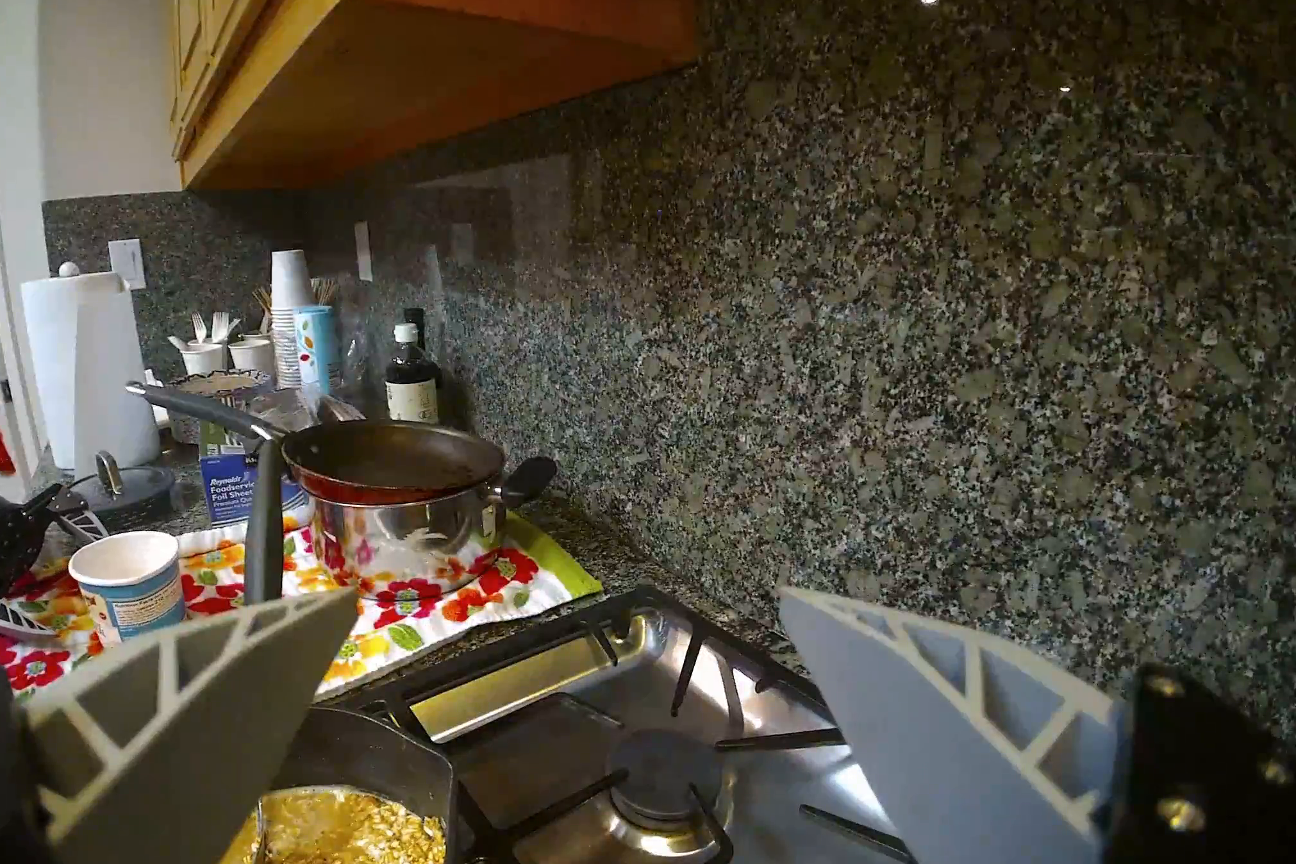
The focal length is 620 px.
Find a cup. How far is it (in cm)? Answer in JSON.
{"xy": [138, 591], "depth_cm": 45.0}
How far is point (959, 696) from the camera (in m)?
0.07
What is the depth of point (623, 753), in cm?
37.1
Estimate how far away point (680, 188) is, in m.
0.51
